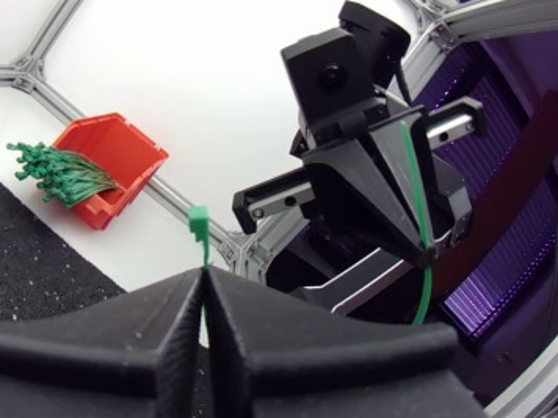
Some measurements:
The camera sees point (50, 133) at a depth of 62.0 centimetres.
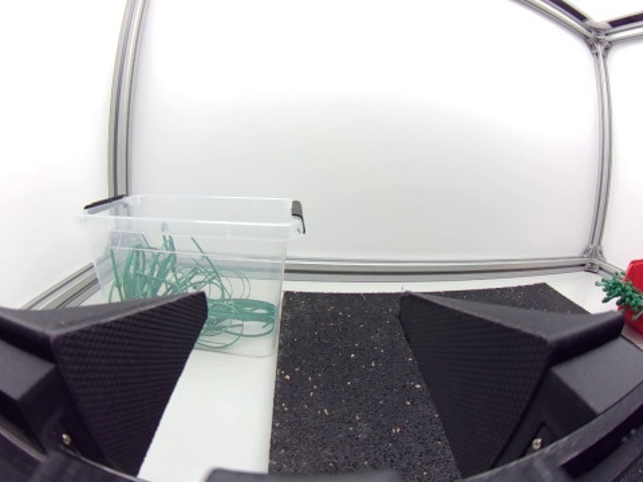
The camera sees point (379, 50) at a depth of 54.3 centimetres.
